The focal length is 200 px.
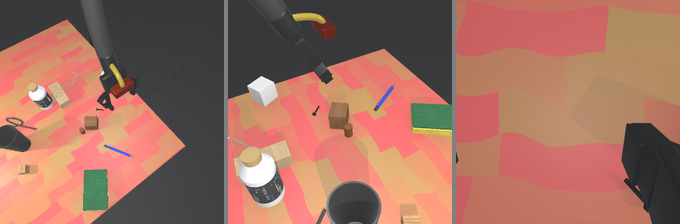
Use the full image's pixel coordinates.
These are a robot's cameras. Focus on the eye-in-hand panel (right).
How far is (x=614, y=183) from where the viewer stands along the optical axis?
0.162 m

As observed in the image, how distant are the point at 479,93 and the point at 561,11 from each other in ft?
0.303

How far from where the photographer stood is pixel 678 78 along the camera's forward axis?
162mm

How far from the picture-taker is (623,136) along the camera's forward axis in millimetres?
162

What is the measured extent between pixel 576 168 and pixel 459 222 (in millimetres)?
104

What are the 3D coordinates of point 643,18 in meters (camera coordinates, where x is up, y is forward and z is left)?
(0.074, 0.162, -0.060)

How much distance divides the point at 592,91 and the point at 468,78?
0.100 m

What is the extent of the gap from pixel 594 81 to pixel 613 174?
2.98 inches

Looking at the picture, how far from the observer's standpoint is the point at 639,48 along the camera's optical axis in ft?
0.531

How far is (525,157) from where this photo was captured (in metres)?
0.161

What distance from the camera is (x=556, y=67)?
0.161 meters

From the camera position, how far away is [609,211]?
0.531 feet

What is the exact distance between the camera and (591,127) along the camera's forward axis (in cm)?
16.1

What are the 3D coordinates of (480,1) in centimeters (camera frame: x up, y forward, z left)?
(8.9, 16.0, 7.0)

